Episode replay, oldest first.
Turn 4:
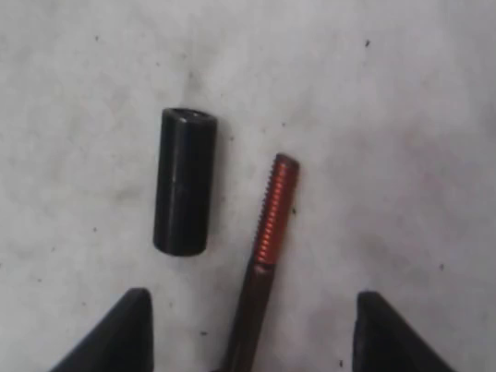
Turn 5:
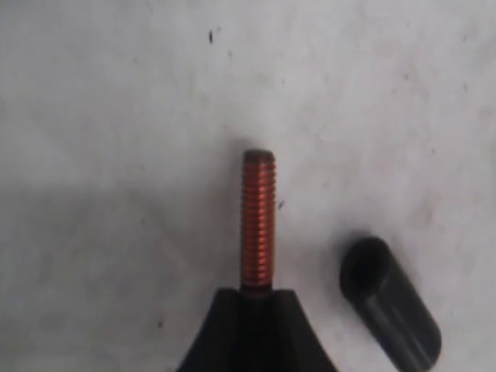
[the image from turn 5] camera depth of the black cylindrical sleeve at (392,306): 12.9cm.
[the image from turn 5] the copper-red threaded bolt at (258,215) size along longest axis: 3.5cm.
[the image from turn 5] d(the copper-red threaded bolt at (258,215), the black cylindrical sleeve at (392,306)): 4.8cm.
